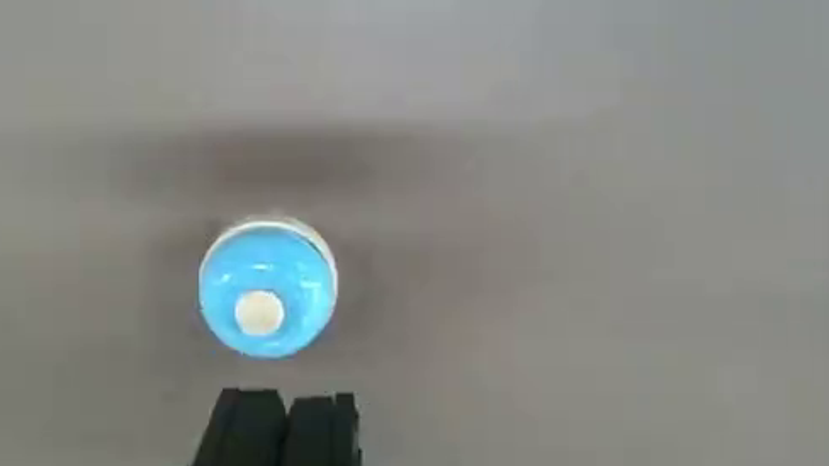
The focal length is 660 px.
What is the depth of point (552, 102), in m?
0.286
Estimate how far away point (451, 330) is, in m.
0.315
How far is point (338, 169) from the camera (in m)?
0.296
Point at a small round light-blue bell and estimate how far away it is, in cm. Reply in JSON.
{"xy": [269, 283], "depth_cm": 27.8}
